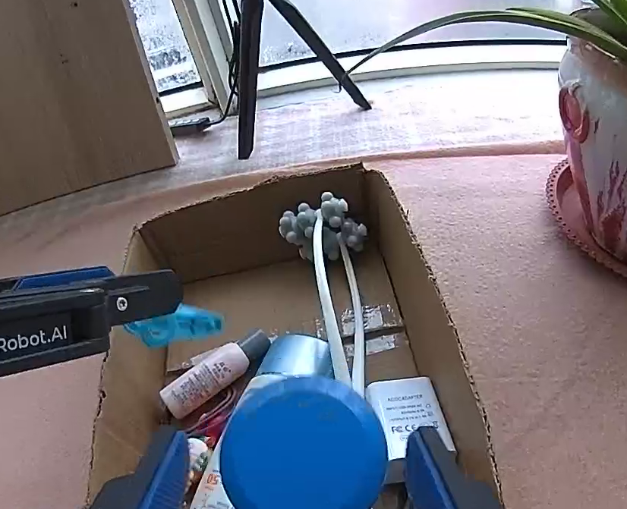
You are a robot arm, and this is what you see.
### What's the range from the camera to point 523,463?
approx. 20.2 centimetres

### dist point 512,37 to point 552,120?
approx. 17.0 centimetres

### How far is point 133,383 from me, looking through this camera?
approx. 23.8 centimetres

